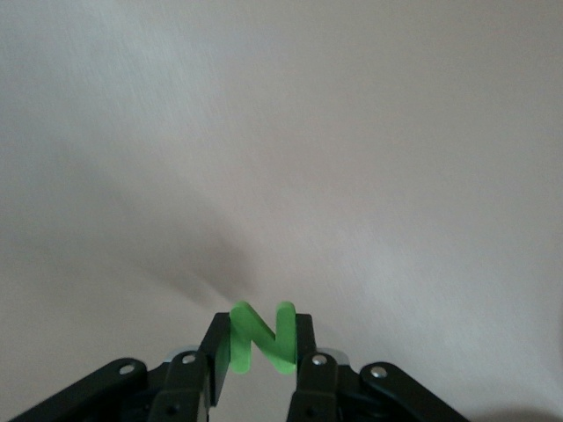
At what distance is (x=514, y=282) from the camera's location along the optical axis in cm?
22.8

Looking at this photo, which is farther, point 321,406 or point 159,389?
point 159,389

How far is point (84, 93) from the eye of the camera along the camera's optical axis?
0.188 m

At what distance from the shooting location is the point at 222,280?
205mm

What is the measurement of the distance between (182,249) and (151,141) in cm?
6.5

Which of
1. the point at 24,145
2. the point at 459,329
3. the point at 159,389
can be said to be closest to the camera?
the point at 159,389

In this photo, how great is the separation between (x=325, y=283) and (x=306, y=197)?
0.181 ft

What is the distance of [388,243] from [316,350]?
0.109 meters

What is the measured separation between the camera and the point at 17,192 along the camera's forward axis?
0.615 ft

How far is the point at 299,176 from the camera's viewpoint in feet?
0.675

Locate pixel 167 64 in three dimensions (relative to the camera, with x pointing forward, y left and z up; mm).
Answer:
(193, 66, 85)

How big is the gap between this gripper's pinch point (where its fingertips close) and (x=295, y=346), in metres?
0.029

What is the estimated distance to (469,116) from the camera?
0.216 m

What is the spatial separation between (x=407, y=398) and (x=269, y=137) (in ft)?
0.494

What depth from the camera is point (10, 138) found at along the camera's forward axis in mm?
185

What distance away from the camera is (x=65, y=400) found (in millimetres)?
99

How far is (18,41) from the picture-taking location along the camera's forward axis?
18.3 cm

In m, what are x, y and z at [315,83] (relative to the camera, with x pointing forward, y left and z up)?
(0.203, -0.019, 0.079)

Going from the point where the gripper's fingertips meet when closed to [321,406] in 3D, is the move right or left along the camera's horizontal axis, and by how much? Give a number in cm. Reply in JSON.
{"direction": "right", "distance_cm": 2.0}

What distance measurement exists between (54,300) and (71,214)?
5.0cm

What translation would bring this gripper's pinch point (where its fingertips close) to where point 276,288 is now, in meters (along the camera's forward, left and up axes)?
(0.045, -0.006, 0.017)

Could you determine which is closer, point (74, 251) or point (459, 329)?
point (74, 251)

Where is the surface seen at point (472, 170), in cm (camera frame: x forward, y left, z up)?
(21.9, -12.2, 2.8)

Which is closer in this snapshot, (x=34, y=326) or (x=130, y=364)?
(x=130, y=364)

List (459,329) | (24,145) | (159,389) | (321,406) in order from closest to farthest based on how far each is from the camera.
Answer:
(321,406), (159,389), (24,145), (459,329)

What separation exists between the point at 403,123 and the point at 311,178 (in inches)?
2.64

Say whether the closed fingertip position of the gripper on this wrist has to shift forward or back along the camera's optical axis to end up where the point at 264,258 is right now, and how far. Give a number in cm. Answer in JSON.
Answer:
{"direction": "forward", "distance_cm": 4.3}
